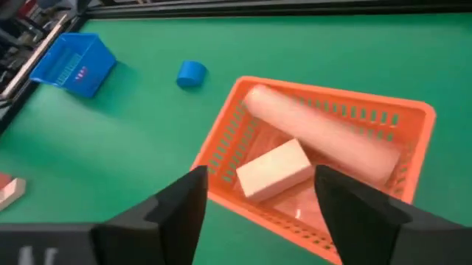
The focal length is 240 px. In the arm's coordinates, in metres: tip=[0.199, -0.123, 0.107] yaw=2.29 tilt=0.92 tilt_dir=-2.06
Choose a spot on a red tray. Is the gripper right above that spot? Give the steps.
Red tray: pixel (243, 118)
Going straight down, the gripper lands at: (305, 210)
Gap right in the image ≈ -0.044 m
Gap up in the image ≈ 0.084 m
Image right, in the arm's axes = (cos(yaw), sin(yaw)) = (cos(2.29), sin(2.29)) = (-0.659, 0.752)
Image up, in the arm's axes = (-sin(yaw), cos(yaw)) = (-0.752, -0.659)
Move = gap right × image right + gap up × image up = -0.044 × (-0.659, 0.752) + 0.084 × (-0.752, -0.659) = (-0.034, -0.088) m
Target = tip + move = (0.199, -0.123) + (-0.034, -0.088) = (0.165, -0.211) m
Length of the move = √((-0.034)² + (-0.088)²) = 0.094 m
Lined up (within 0.02 m)? 0.094 ≥ 0.02, so no
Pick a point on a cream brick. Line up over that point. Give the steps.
Cream brick: pixel (274, 168)
Going straight down, the gripper lands at: (305, 210)
Gap right in the image ≈ -0.017 m
Gap up in the image ≈ 0.029 m
Image right, in the arm's axes = (cos(yaw), sin(yaw)) = (cos(2.29), sin(2.29)) = (-0.659, 0.752)
Image up, in the arm's axes = (-sin(yaw), cos(yaw)) = (-0.752, -0.659)
Move = gap right × image right + gap up × image up = -0.017 × (-0.659, 0.752) + 0.029 × (-0.752, -0.659) = (-0.011, -0.032) m
Target = tip + move = (0.199, -0.123) + (-0.011, -0.032) = (0.188, -0.155) m
Length of the move = √((-0.011)² + (-0.032)²) = 0.034 m
Lined up to begin with (within 0.02 m)? 0.034 ≥ 0.02, so no
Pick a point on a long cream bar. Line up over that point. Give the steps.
Long cream bar: pixel (324, 131)
Going straight down, the gripper lands at: (305, 210)
Gap right in the image ≈ 0.027 m
Gap up in the image ≈ 0.056 m
Image right, in the arm's axes = (cos(yaw), sin(yaw)) = (cos(2.29), sin(2.29)) = (-0.659, 0.752)
Image up, in the arm's axes = (-sin(yaw), cos(yaw)) = (-0.752, -0.659)
Move = gap right × image right + gap up × image up = 0.027 × (-0.659, 0.752) + 0.056 × (-0.752, -0.659) = (-0.060, -0.017) m
Target = tip + move = (0.199, -0.123) + (-0.060, -0.017) = (0.139, -0.140) m
Length of the move = √((-0.060)² + (-0.017)²) = 0.062 m
Lined up to begin with (within 0.02 m)? 0.062 ≥ 0.02, so no
